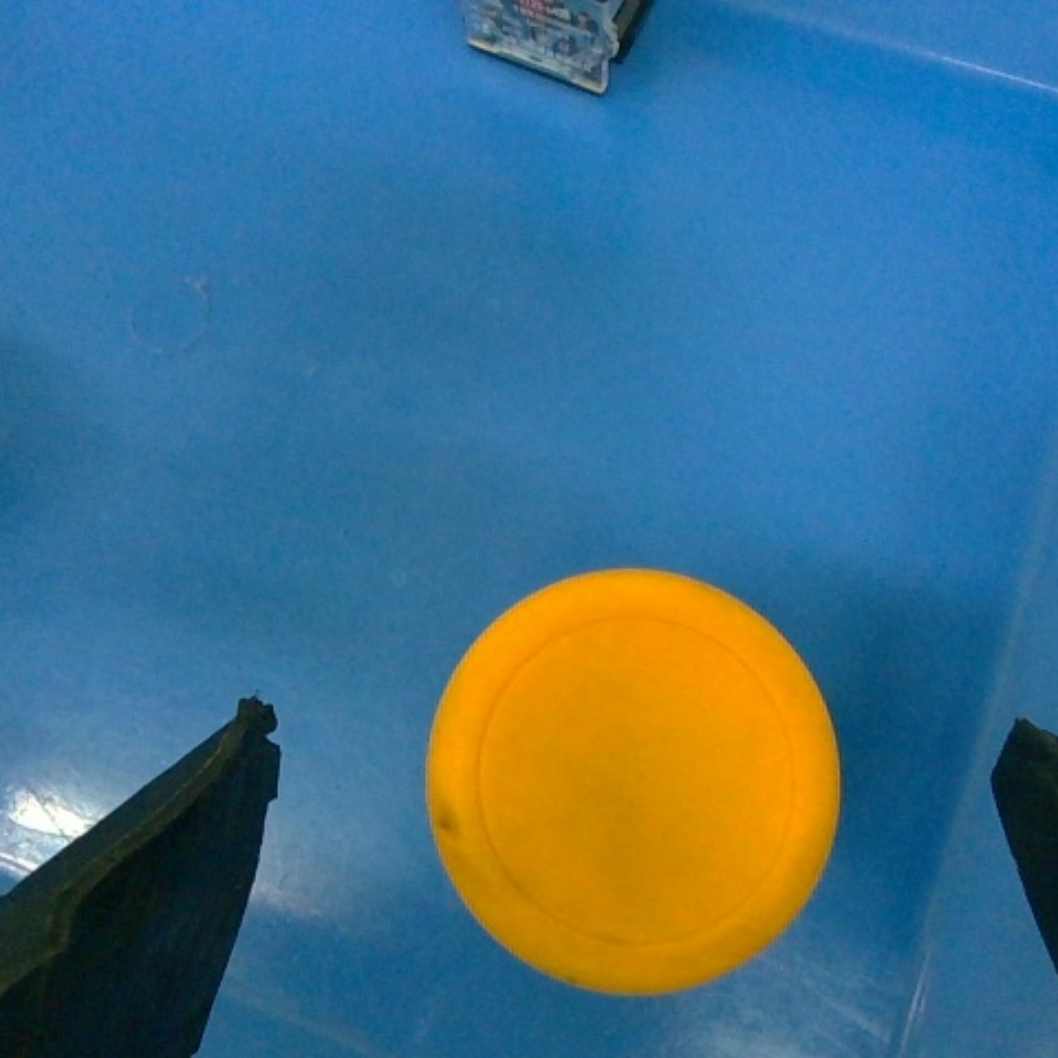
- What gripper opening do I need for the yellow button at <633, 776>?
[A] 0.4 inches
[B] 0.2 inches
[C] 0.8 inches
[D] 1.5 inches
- D
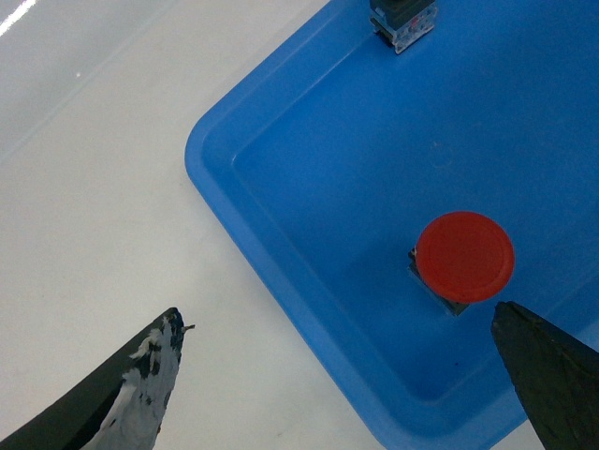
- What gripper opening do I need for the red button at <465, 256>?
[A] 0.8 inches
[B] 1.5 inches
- B
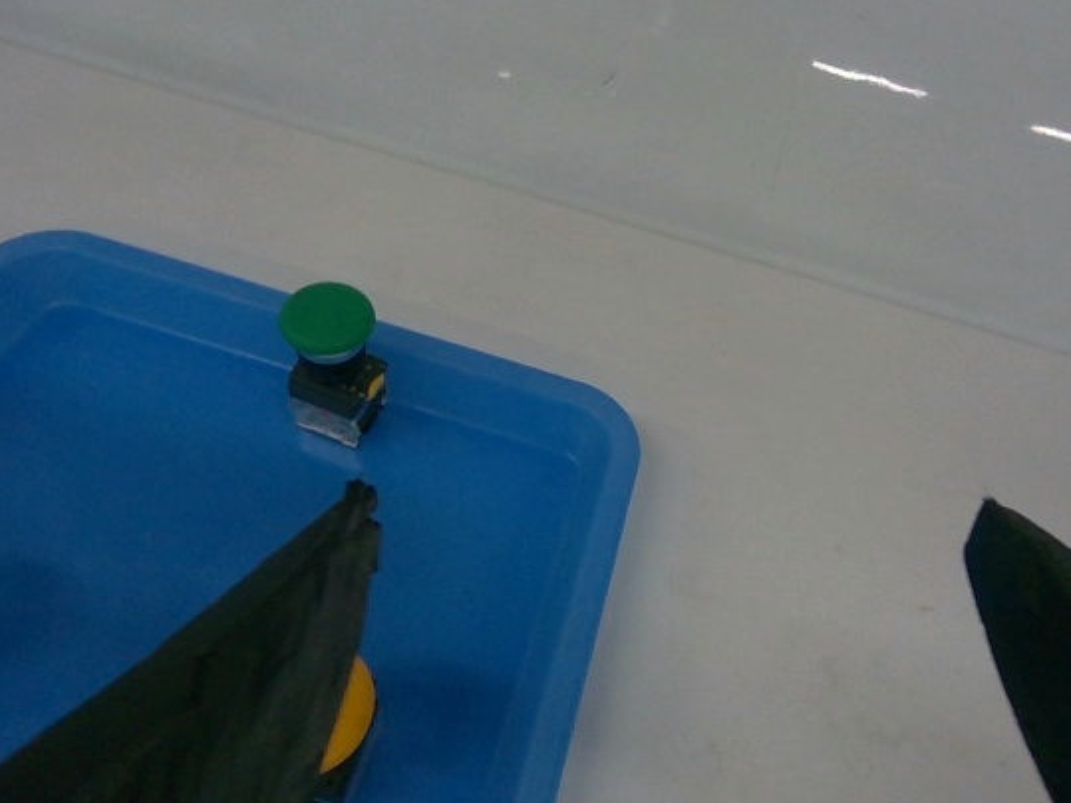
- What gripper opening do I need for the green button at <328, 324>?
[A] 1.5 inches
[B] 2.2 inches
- A
